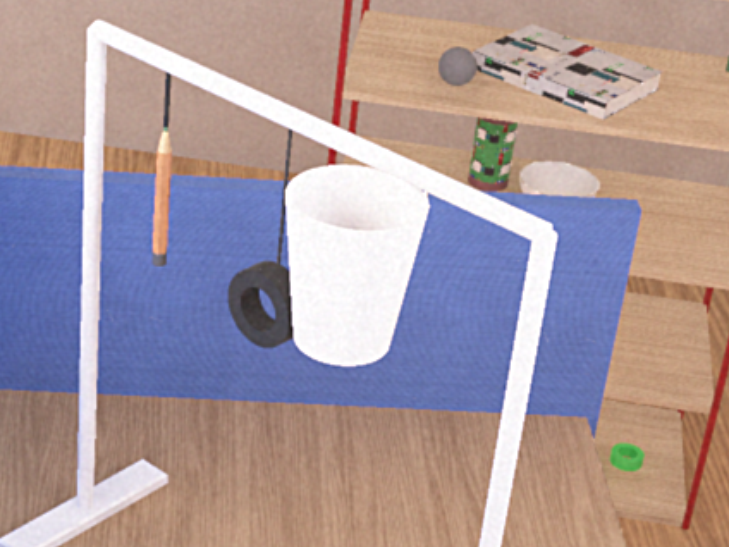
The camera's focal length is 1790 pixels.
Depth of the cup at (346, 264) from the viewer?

105.5 centimeters, roughly.

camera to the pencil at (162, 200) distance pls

The depth is 124.4 centimeters.

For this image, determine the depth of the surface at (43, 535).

It's about 140.1 centimeters away.

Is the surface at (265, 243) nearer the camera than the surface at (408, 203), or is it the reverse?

The surface at (408, 203), by the look of it.

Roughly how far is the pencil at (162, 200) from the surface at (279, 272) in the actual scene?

That's roughly 11.5 centimeters.

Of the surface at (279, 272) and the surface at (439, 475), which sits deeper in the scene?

The surface at (439, 475) sits farther back.

